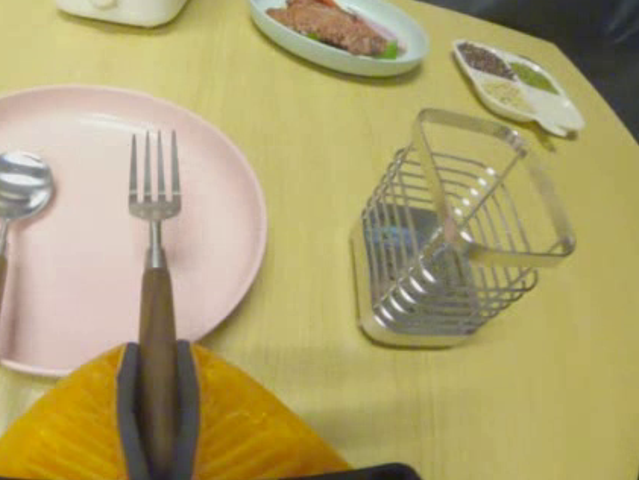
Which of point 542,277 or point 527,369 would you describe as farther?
point 542,277

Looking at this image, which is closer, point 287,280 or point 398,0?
point 287,280

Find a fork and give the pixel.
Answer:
(154, 202)

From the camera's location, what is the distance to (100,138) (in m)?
0.276

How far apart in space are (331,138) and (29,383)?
279 millimetres

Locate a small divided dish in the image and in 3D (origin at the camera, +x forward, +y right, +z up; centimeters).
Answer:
(518, 88), at (53.4, 24.7, 18.4)

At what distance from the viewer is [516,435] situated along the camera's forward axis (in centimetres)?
24.4

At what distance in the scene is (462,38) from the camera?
0.621m

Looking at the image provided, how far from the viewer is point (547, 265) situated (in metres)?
0.212

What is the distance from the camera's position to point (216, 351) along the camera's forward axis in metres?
0.227

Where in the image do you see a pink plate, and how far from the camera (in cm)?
(75, 271), 21.9 cm

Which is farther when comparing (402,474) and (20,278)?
(20,278)

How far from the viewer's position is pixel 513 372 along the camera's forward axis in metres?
0.273

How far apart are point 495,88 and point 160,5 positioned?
0.370 metres

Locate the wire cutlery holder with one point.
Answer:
(460,233)

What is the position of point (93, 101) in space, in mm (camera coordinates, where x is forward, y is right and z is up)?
(279, -141, 100)

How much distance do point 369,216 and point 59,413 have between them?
0.693 feet

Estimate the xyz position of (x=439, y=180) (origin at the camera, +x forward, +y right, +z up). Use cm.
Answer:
(20.9, 5.2, 2.7)

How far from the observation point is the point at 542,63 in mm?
671

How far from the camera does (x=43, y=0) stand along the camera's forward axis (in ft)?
1.222

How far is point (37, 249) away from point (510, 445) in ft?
0.920
